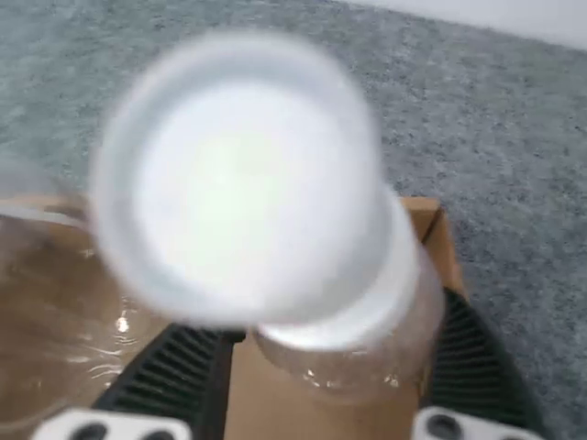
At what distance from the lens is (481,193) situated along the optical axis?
7.77 inches

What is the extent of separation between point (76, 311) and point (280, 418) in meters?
0.10

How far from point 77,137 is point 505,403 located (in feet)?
0.76

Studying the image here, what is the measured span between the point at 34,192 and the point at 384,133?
7.16 inches

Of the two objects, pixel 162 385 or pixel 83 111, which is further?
pixel 83 111

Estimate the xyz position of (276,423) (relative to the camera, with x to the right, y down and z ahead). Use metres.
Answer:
(-0.010, 0.076, 0.155)

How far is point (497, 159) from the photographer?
0.676 ft

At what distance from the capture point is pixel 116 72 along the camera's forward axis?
24.8 centimetres

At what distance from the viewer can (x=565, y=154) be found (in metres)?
0.20

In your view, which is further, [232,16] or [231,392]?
[232,16]

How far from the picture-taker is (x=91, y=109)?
235 mm

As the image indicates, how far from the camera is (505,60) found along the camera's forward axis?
0.24 metres

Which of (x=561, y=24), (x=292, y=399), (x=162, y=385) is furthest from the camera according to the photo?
(x=561, y=24)

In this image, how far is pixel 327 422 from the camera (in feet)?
0.51

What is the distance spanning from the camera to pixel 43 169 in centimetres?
21.7

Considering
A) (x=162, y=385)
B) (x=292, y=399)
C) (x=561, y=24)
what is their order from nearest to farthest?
(x=162, y=385) < (x=292, y=399) < (x=561, y=24)

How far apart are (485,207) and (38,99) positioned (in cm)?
25.2

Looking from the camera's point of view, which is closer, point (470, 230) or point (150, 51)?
point (470, 230)

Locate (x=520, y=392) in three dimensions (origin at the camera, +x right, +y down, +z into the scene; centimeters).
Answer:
(4.4, 3.5, 8.4)

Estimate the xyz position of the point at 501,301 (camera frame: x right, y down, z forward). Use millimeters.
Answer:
(83, 34, 173)

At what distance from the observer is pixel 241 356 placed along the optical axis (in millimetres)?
167

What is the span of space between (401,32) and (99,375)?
0.793 feet

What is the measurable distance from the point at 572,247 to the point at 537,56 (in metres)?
0.12
